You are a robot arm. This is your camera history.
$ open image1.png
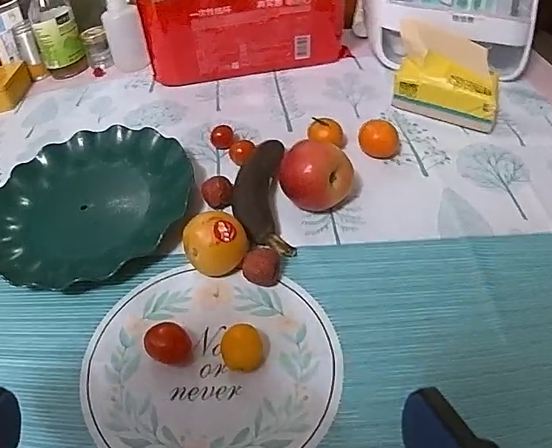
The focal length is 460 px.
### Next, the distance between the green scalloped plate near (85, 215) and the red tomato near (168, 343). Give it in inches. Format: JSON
{"estimate_in": 7.7}

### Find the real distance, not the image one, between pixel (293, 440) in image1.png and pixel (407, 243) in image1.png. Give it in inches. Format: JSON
{"estimate_in": 8.2}

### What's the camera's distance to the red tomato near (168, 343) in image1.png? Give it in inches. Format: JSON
{"estimate_in": 12.5}

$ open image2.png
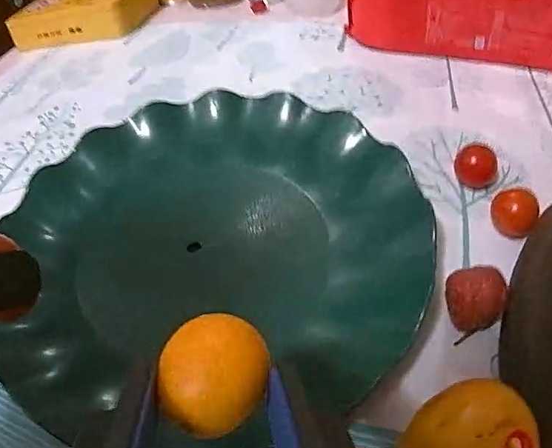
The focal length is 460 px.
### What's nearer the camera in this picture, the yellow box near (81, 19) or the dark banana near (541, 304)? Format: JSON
{"estimate": "dark banana"}

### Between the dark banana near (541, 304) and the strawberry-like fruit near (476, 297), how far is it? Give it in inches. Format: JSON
{"estimate_in": 1.2}

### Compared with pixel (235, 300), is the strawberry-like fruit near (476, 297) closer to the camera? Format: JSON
{"estimate": true}

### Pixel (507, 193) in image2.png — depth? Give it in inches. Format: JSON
{"estimate_in": 8.9}

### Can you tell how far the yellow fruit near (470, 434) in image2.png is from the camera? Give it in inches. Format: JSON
{"estimate_in": 4.7}

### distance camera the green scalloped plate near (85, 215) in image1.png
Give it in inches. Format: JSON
{"estimate_in": 17.2}

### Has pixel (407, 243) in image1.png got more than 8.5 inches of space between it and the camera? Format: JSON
{"estimate": true}

